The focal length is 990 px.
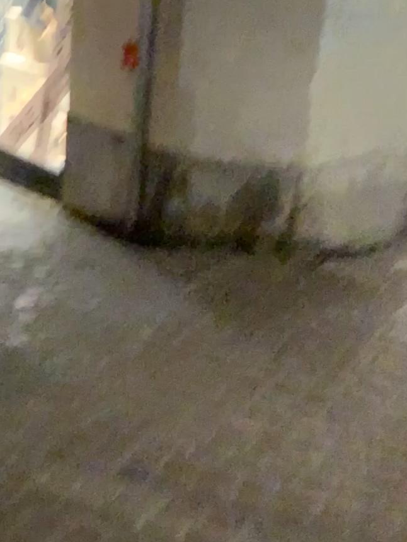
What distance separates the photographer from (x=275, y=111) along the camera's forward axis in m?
4.54

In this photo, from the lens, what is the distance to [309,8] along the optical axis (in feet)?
14.3

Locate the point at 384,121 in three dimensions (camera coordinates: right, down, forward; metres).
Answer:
(0.85, -0.70, 4.90)

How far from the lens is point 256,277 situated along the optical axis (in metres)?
4.38

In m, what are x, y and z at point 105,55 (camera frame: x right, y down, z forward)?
(-0.49, -1.07, 5.01)

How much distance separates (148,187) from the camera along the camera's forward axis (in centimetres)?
488

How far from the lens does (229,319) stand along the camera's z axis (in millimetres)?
3839

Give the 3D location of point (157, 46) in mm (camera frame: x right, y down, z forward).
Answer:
(-217, -1038, 4699)

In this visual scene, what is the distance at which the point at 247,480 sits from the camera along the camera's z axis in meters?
2.66

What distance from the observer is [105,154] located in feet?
16.4

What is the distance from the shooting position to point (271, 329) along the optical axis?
3.79m

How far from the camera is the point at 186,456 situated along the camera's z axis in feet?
9.01
